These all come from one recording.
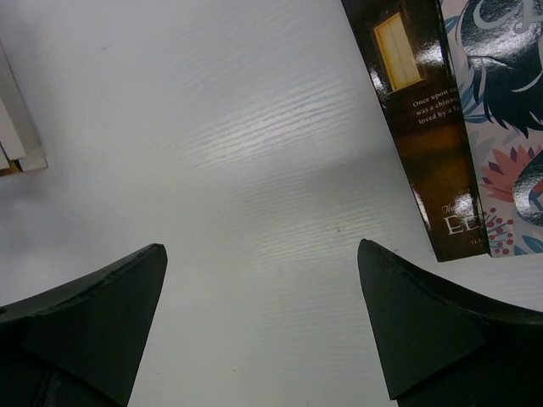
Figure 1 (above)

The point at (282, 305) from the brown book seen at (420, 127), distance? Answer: Approx. 17.2 cm.
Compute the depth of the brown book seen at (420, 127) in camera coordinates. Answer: Approx. 18.4 cm.
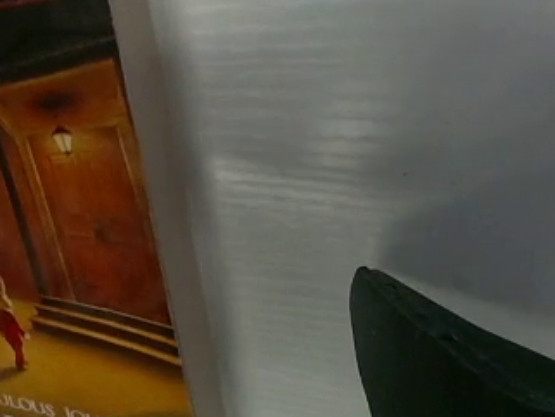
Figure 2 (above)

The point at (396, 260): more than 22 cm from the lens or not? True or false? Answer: False.
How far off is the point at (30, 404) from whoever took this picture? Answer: Approx. 21.1 cm.
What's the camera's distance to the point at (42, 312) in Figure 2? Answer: Approx. 19.0 cm.
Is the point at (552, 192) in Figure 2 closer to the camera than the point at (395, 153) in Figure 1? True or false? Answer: True.
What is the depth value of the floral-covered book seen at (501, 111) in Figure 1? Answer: Approx. 14.8 cm.
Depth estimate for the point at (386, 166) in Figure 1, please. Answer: Approx. 21.0 cm.
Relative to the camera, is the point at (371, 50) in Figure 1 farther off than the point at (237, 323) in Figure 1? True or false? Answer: False.
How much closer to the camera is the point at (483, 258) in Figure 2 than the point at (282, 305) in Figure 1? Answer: 12.6 cm.
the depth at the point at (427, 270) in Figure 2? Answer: Approx. 15.6 cm.
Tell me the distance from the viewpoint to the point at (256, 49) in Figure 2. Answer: Approx. 14.7 cm.
